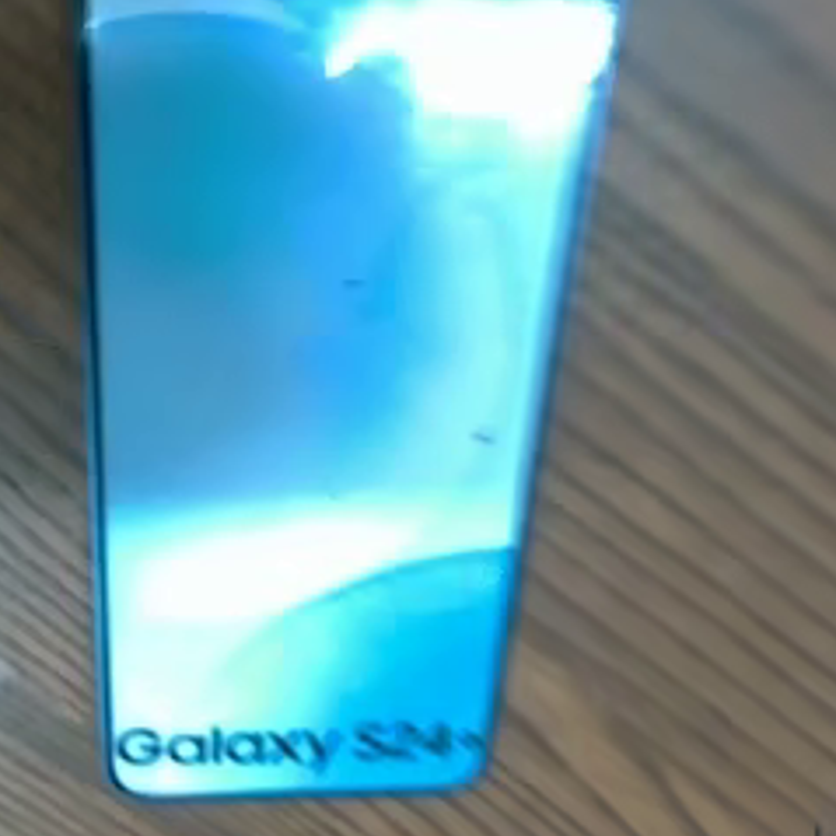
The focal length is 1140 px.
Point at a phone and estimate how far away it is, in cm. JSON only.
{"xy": [348, 47], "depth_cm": 16.0}
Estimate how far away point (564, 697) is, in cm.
23.0
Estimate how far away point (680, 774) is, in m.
0.243
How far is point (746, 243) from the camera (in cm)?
19.0
